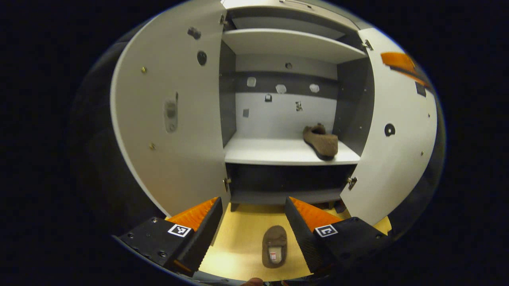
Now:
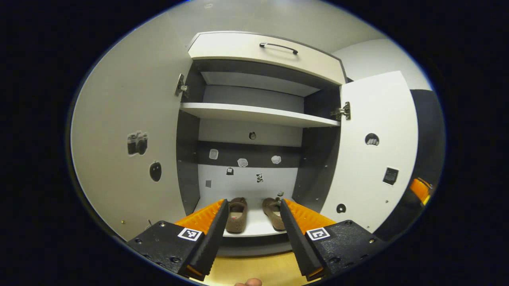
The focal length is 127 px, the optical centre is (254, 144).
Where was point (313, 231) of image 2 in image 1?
on the gripper
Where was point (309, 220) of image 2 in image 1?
on the gripper
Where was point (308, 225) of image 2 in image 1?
on the gripper
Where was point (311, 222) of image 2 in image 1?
on the gripper
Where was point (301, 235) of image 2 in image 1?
on the gripper
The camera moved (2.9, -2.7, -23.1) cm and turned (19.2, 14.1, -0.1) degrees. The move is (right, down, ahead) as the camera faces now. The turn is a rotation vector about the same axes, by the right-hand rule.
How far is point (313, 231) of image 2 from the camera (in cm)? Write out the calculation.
In image 1: it moves with the camera, so can't triangulate
Depth ≈ 6.5 cm
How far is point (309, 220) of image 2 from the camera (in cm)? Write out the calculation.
In image 1: it moves with the camera, so can't triangulate
Depth ≈ 9.0 cm
